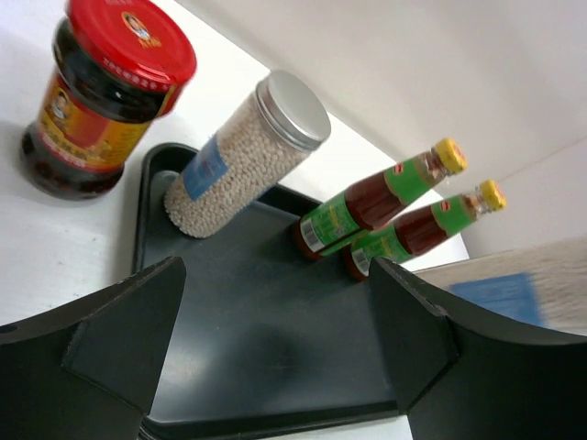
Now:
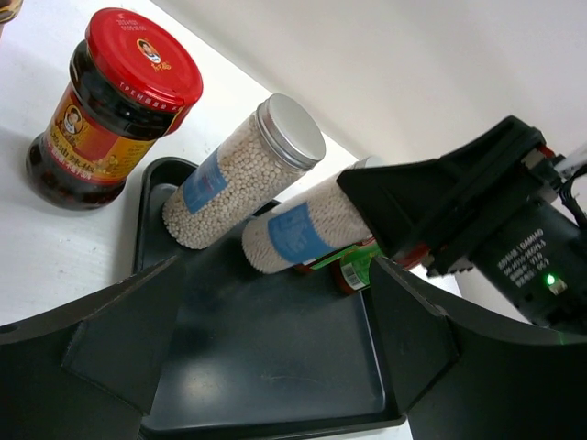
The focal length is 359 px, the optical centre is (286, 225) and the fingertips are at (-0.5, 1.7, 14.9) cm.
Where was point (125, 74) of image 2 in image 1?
[111, 51]
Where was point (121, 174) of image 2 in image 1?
[116, 161]
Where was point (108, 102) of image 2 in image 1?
[96, 83]
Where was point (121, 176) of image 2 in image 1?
[116, 163]
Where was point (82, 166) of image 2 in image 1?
[74, 153]
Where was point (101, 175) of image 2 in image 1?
[95, 162]
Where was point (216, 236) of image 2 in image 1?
[220, 223]
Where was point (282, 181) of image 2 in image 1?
[286, 164]
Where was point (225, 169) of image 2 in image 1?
[225, 152]
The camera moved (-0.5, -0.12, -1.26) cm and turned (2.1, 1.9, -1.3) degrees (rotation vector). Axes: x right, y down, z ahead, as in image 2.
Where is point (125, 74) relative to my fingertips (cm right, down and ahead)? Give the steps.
In image 1: (111, 51)
Lens distortion: small
Without the rotation = (111, 51) rotated by (-2.1, -1.9, 1.3) degrees = (103, 60)
Shift in x = 103 - 125 = -22 px
Pixels from centre = 103 - 286 = -183 px
Depth = (focal length * move right - pixels from centre * move ahead) / shift = (359 * (-0.5) - (-183) * (-1.26)) / (-22) = (-179.5 - 230.58) / (-22) = -410.08 / (-22) = 18.6 cm
Right of the camera: about -8.5 cm
Down from the camera: about -8.0 cm
From the fingertips = (right, down, depth) - fingertips = (-8.5, -8.0, 18.6) - (-0.5, 1.7, 14.9) = (-8.0, -9.7, 3.7) cm
Between the fingers? no
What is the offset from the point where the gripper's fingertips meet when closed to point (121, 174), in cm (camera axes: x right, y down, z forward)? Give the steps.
In image 1: (116, 161)
Lens distortion: small
Without the rotation = (116, 161) rotated by (-2.1, -1.9, 1.3) degrees = (104, 170)
Shift in x = 104 - 121 = -17 px
Pixels from centre = 104 - 286 = -182 px
Depth = (focal length * move right - pixels from centre * move ahead) / shift = (359 * (-0.5) - (-182) * (-1.26)) / (-17) = (-179.5 - 229.32) / (-17) = -408.82 / (-17) = 24.0 cm
Right of the camera = (x - centre x) * depth / focal length = (121 - 286) * 24.0 / 359 = -11.0 cm
Down from the camera = (y - centre y) * depth / focal length = (174 - 225) * 24.0 / 359 = -3.4 cm
From the fingertips = (right, down, depth) - fingertips = (-11.0, -3.4, 24.0) - (-0.5, 1.7, 14.9) = (-10.5, -5.1, 9.1) cm
Between the fingers? no
